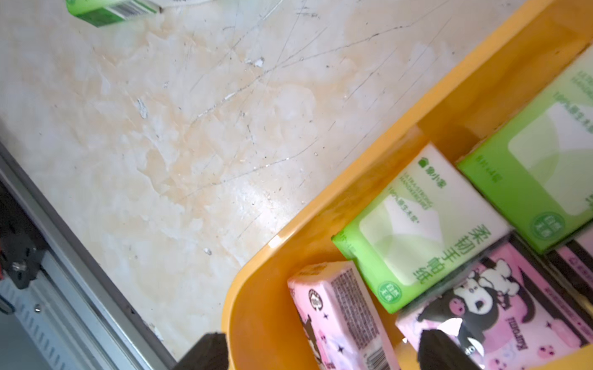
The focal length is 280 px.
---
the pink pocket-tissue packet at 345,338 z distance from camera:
0.137 m
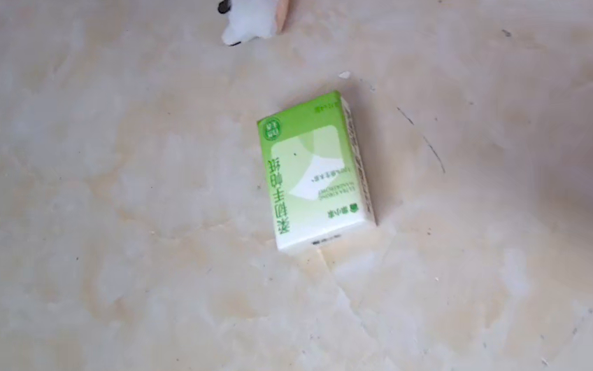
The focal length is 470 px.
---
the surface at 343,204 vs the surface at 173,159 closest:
the surface at 343,204
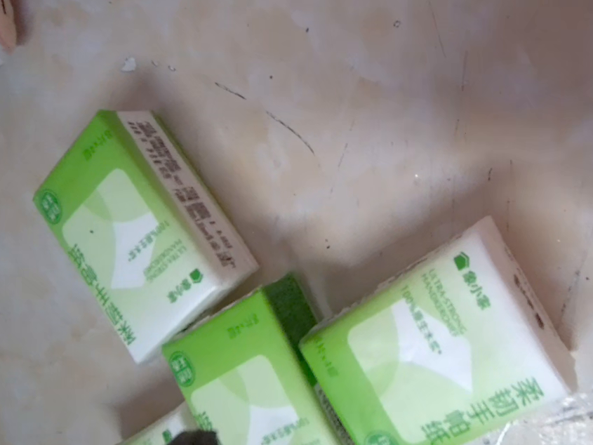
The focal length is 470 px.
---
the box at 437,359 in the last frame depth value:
0.137 m
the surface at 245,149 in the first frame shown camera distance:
0.212 m
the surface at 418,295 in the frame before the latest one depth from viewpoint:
0.248 m
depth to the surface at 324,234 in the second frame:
0.250 m
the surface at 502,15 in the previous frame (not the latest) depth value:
0.264 m
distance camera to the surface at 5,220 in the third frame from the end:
0.339 m
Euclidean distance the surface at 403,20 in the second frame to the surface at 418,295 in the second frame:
0.159 m
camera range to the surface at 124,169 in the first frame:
0.269 m
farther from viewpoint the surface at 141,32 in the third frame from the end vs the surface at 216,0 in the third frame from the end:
the surface at 141,32 in the third frame from the end
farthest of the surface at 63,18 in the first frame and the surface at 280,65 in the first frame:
the surface at 63,18 in the first frame
